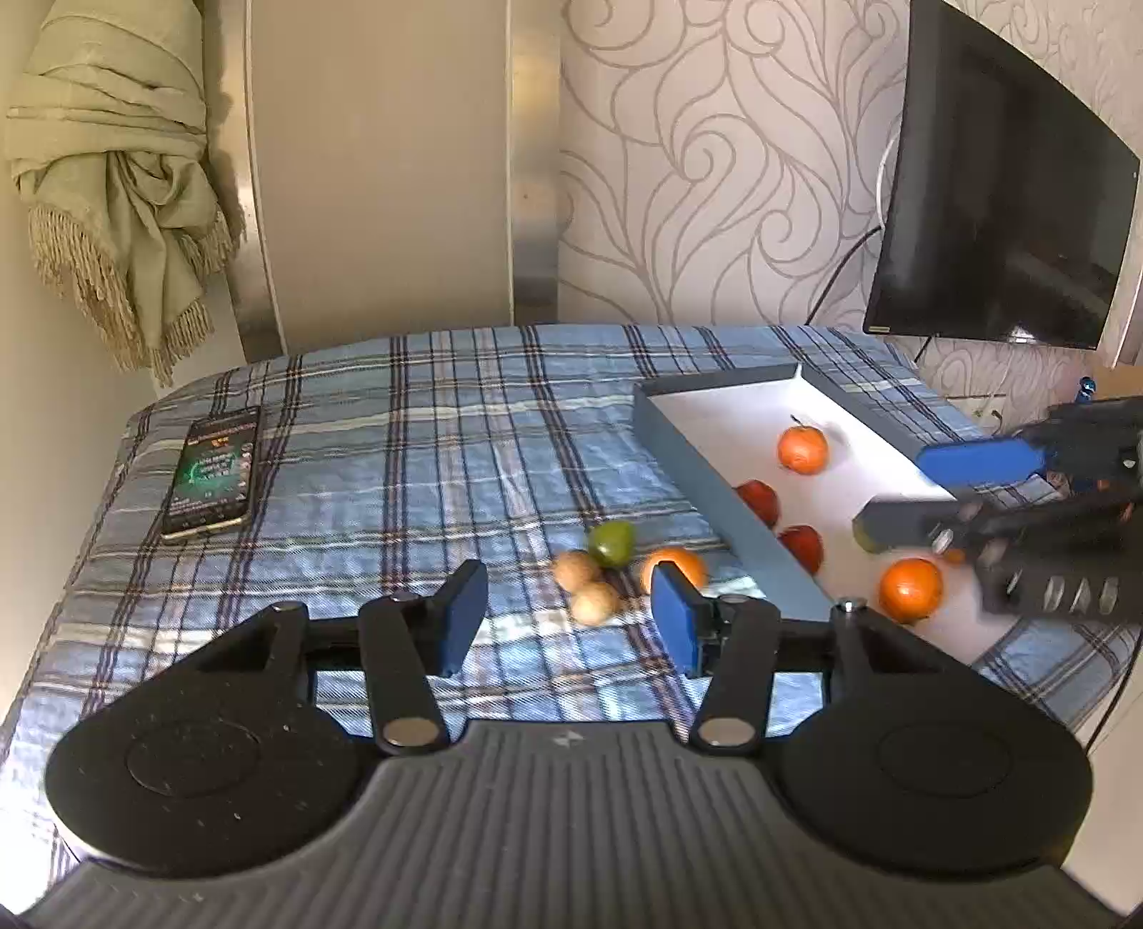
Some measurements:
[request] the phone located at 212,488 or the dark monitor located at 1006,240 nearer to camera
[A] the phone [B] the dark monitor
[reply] A
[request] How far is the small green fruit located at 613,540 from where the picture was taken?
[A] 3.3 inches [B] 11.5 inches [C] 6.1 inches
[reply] B
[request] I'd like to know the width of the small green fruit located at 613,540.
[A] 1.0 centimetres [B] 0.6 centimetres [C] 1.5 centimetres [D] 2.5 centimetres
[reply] D
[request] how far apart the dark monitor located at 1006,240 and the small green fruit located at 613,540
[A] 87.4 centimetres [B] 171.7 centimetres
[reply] A
